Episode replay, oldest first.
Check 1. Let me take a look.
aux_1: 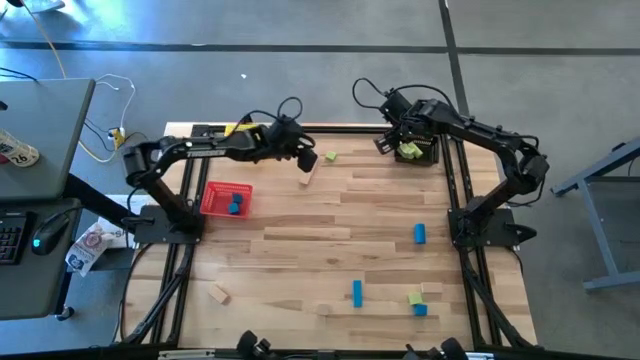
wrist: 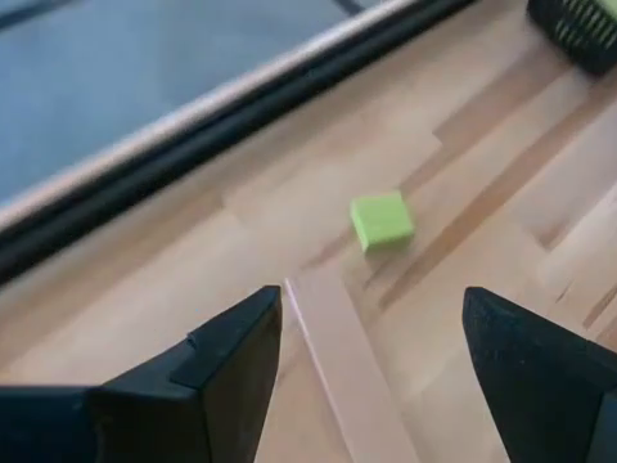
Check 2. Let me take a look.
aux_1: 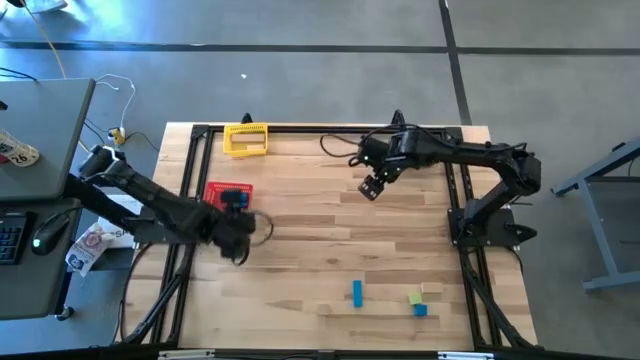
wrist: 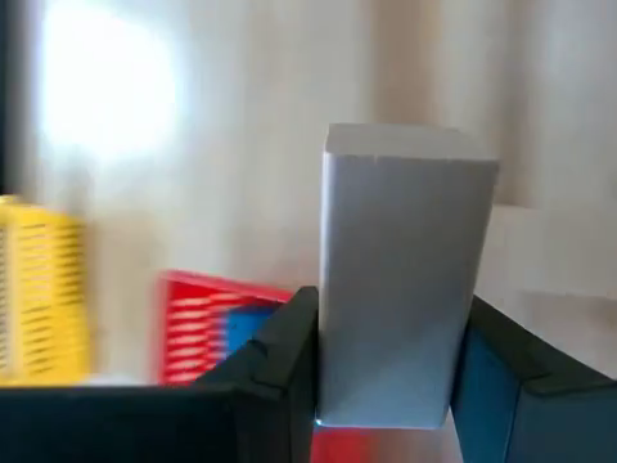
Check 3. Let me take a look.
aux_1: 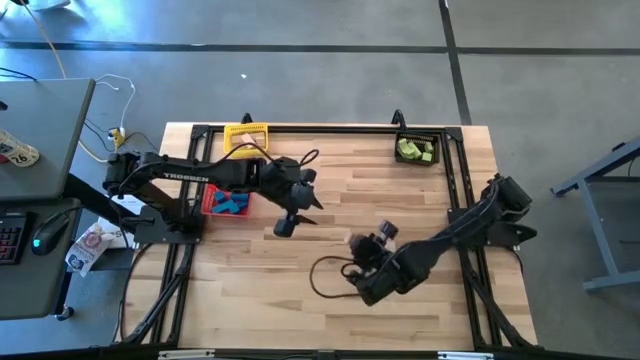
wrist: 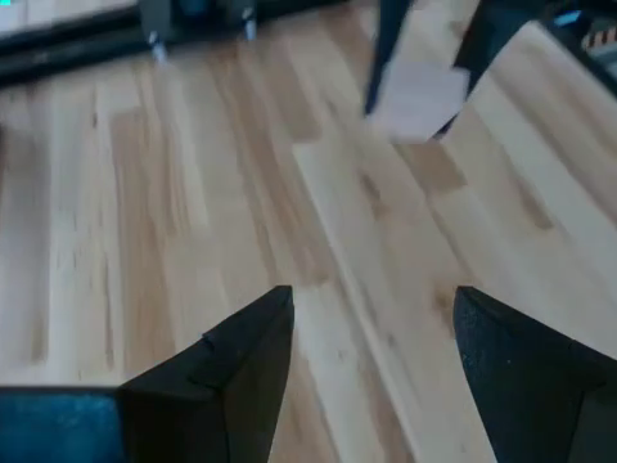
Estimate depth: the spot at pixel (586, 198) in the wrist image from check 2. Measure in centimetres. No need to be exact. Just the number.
18
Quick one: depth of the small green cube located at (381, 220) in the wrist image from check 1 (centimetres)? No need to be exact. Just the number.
25
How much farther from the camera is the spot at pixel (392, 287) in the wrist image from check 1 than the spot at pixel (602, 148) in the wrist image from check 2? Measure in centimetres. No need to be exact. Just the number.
7
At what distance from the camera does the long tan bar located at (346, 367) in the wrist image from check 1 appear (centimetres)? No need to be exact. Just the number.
22
